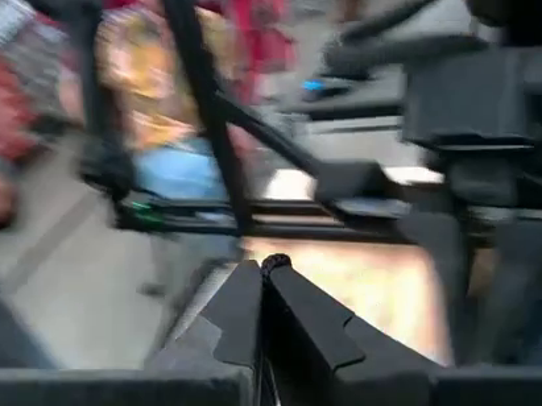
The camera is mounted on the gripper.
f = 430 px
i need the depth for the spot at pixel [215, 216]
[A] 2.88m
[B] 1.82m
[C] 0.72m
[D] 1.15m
[C]
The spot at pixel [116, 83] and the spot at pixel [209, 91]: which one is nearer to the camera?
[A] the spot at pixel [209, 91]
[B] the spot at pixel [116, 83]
[A]
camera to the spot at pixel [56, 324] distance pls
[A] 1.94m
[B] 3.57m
[A]
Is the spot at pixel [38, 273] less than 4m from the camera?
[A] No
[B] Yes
[B]
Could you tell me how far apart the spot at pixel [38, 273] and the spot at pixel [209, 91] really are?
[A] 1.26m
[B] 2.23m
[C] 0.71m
[B]
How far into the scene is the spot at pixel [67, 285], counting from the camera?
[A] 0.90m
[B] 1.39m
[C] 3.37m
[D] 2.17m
[D]
